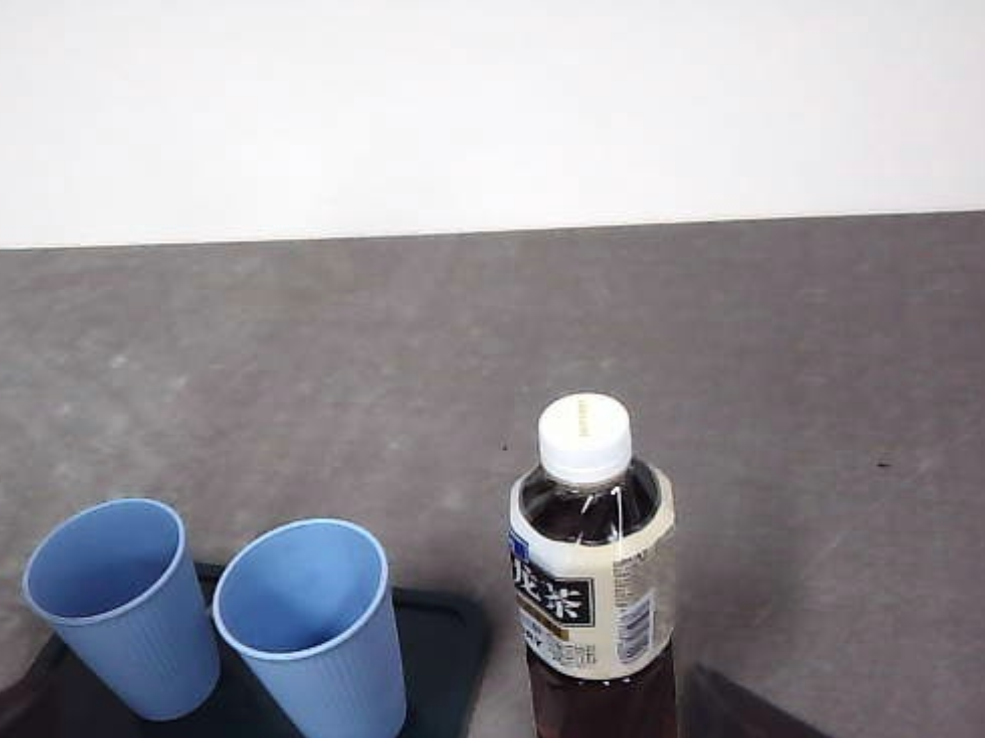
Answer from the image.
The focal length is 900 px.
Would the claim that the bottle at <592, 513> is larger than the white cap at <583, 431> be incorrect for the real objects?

No

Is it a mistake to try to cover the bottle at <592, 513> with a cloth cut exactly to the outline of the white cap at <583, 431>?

Yes

